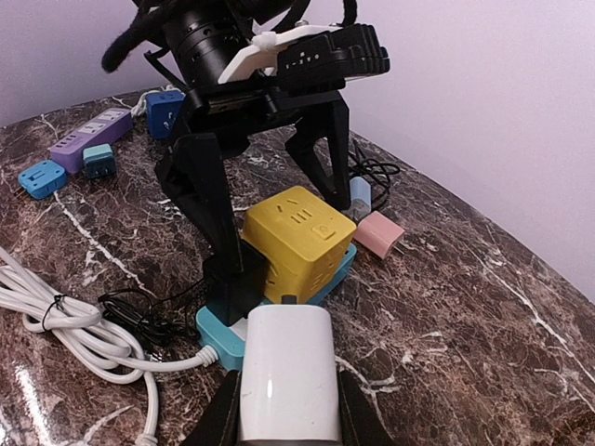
Length of the straight line joining pixel x=277, y=150 and pixel x=134, y=62 in inches?
=> 17.2 in
Tell me whether pixel x=480, y=95 is closer to the camera than pixel x=224, y=79. Return a boolean.
=> False
Need depth of pixel x=382, y=273 from the camera. In inches, please.
=> 12.5 in
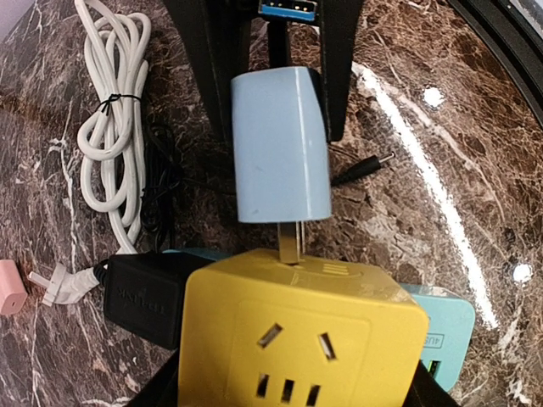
Length of the straight line joining pixel x=224, y=385 and pixel x=336, y=145 in inches?
=> 5.2 in
Tell me whether pixel x=336, y=145 is closer to the camera than pixel x=35, y=349. Return a boolean.
=> True
Need depth of pixel x=176, y=67 from the camera. In inches, please.
=> 7.6 in
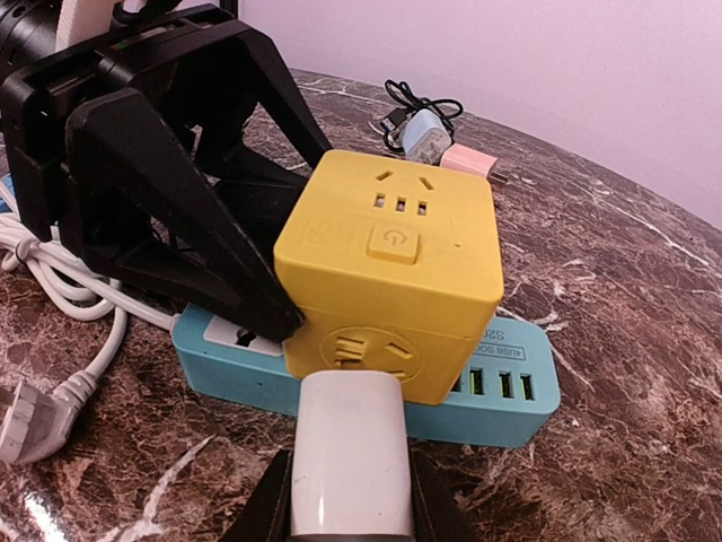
Length of the straight line joining pixel x=284, y=200 and pixel x=504, y=402 in inches?
=> 4.4 in
Tell me whether pixel x=38, y=294 is closer to the camera than pixel x=504, y=402. Return a boolean.
=> False
Need depth of pixel x=99, y=288 from the camera. In inches, please.
=> 7.0 in
